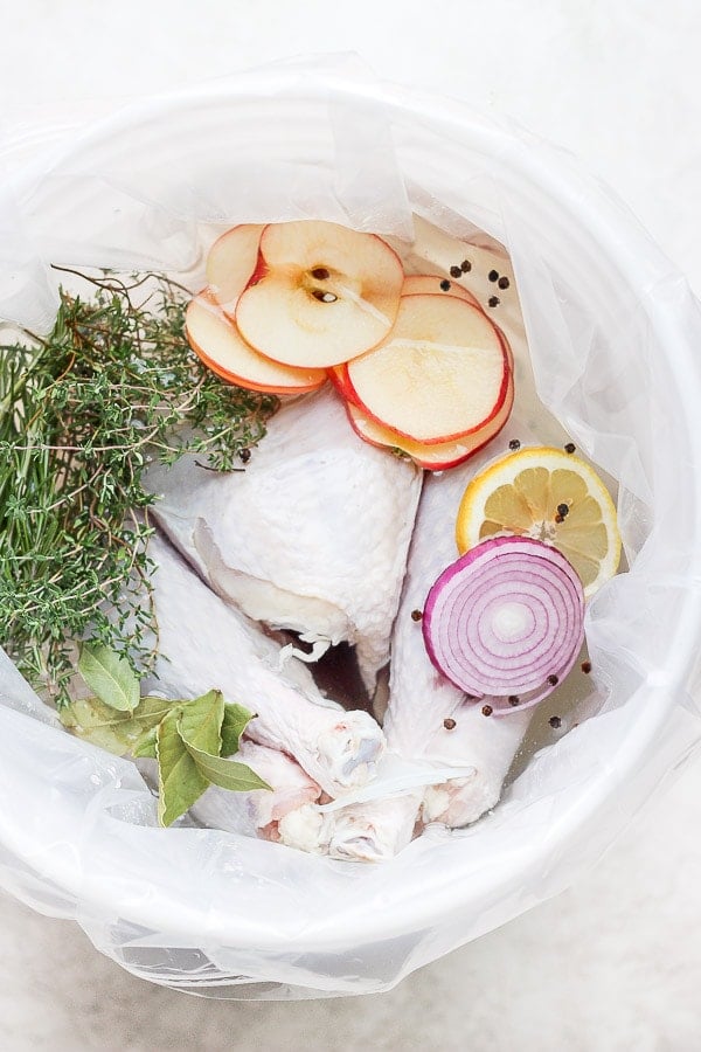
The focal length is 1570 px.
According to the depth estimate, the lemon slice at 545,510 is 68.8cm from the camera.
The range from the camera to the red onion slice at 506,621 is 68.0cm.
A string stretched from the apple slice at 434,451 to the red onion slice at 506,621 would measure 8.1cm.
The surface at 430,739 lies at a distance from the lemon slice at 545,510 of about 11.2cm.
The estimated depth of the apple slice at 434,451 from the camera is 69.2cm.
